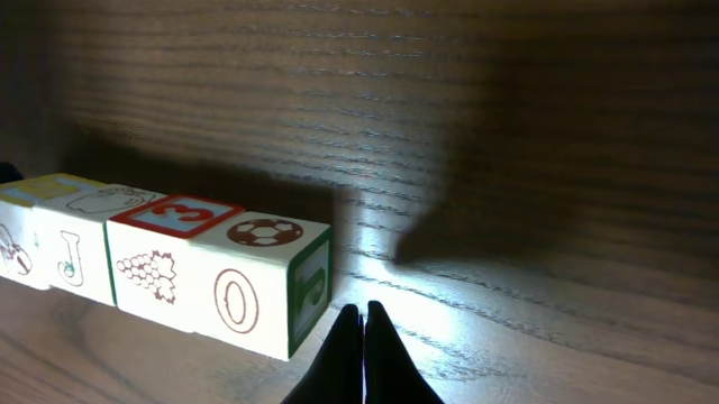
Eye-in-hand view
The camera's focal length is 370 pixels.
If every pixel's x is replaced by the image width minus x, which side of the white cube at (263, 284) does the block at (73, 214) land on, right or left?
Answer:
right
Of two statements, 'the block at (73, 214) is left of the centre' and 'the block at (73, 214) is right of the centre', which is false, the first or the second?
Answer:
the second
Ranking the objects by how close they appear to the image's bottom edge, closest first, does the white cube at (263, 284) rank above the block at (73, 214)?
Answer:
yes
